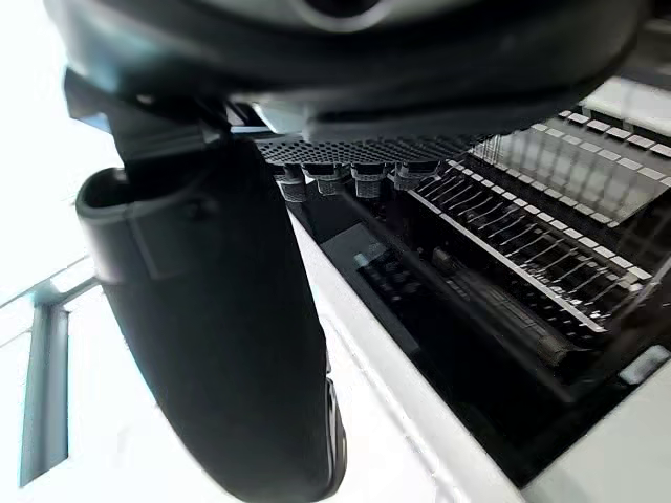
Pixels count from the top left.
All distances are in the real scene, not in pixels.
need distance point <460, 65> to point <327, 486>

91mm

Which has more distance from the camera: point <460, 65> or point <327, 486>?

point <327, 486>

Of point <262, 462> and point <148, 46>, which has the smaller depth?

point <148, 46>

